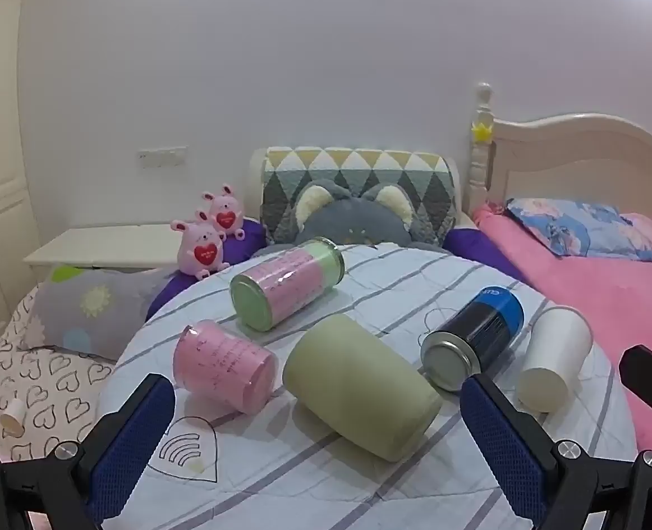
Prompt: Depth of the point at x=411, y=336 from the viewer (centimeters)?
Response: 36.3 cm, roughly.

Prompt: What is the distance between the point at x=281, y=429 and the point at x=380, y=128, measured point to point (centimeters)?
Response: approx 118.3 cm

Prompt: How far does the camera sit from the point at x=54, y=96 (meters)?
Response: Close to 1.142 m.

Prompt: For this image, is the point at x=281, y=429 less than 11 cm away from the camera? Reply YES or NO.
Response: NO

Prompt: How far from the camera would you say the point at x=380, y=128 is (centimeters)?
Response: 121.5 cm.

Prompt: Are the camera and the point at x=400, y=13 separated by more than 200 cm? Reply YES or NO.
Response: NO

